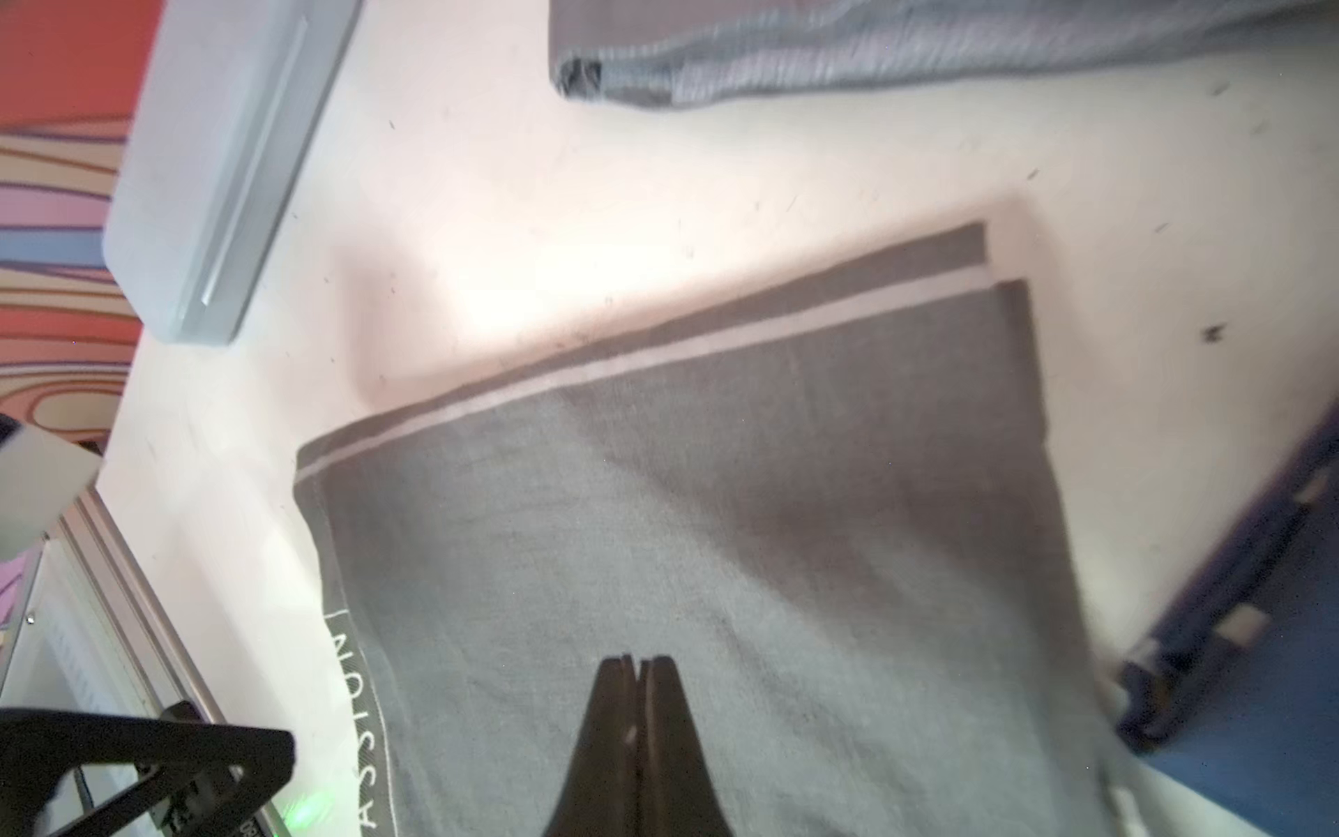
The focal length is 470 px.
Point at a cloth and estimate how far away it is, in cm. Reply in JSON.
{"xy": [653, 54], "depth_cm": 13.6}
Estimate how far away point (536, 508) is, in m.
0.167
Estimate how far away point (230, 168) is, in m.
0.226
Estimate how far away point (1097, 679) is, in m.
0.122
